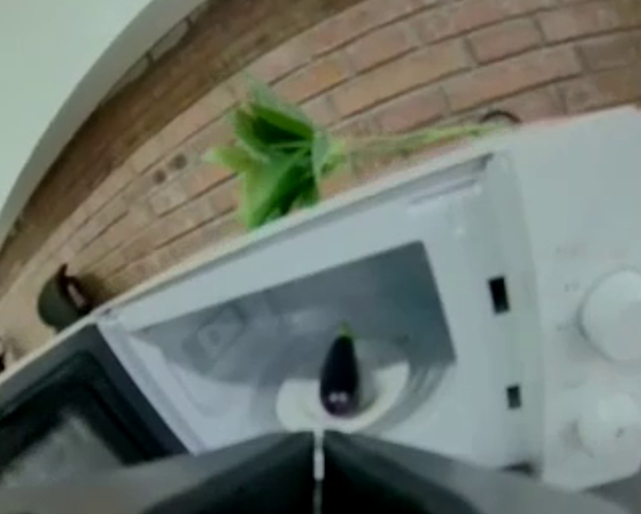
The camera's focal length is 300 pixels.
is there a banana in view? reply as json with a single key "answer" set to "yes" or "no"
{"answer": "no"}
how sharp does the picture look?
a bit soft and blurry
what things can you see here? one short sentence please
there's an open white microwave with an eggplant inside, some green leaves, a brick surface and dark gripper fingers.
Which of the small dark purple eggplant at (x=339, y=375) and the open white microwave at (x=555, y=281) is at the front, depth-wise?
the open white microwave
